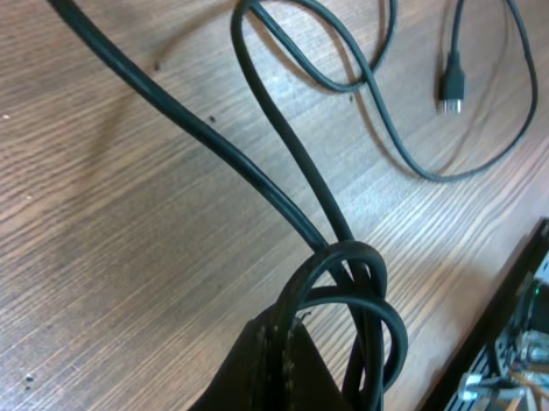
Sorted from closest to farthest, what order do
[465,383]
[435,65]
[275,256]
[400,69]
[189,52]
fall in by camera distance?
[189,52], [275,256], [400,69], [435,65], [465,383]

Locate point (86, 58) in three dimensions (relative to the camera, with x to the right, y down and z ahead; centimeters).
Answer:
(-8.1, -6.4, 16.3)

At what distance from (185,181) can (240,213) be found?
0.129ft

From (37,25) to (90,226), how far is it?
0.281 ft

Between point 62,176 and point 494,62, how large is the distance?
422 millimetres

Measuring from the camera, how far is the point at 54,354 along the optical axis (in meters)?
0.169

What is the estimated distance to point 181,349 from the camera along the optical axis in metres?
0.208

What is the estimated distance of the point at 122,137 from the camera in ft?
0.579

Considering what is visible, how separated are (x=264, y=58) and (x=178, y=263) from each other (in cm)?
12.5

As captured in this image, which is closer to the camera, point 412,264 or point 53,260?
point 53,260

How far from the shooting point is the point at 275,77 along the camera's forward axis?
0.225m

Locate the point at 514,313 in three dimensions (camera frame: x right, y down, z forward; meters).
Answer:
(0.281, 0.127, 0.434)

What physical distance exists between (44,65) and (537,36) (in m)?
0.533

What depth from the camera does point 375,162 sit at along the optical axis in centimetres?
29.2

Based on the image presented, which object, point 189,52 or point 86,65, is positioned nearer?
point 86,65

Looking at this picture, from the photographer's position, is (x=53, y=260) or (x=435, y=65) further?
(x=435, y=65)

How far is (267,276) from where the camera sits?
0.787 feet

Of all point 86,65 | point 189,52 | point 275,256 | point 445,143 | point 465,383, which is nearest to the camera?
point 86,65

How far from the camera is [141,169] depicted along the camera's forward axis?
0.183 meters

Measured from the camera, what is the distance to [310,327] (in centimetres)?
26.9

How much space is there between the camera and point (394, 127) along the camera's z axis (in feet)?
0.988

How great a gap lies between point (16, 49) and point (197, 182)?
0.311ft

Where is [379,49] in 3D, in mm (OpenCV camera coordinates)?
(78, -116, 279)
